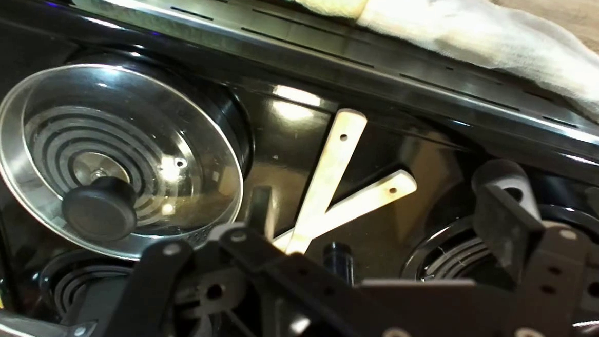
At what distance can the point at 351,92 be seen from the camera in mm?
305

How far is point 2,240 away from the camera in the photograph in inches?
17.68

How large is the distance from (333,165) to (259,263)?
0.752 ft

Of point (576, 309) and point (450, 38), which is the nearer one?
point (576, 309)

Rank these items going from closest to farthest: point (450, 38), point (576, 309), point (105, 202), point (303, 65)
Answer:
point (576, 309)
point (105, 202)
point (303, 65)
point (450, 38)

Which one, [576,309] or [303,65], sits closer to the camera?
[576,309]

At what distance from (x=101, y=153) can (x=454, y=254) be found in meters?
0.36

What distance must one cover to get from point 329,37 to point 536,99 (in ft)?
0.73

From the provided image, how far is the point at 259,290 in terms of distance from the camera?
97 millimetres

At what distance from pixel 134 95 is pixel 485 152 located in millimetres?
300

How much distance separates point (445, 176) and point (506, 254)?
22.3cm

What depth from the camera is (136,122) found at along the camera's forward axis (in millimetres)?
322

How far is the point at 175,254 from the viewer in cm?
10.5

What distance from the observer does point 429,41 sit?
1.149 feet

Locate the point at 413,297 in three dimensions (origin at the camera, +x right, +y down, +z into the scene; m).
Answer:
(0.028, 0.031, 0.091)

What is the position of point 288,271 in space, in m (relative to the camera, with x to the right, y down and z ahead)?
(-0.003, 0.025, 0.092)

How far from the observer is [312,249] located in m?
0.42

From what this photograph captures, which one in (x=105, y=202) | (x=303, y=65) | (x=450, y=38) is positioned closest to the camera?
(x=105, y=202)

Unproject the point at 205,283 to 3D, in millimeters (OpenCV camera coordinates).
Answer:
(-28, 34, 112)

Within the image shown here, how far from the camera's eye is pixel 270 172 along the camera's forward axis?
363mm

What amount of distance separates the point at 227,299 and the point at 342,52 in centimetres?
28.3

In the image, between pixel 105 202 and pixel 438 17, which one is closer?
pixel 105 202

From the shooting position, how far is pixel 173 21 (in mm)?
294
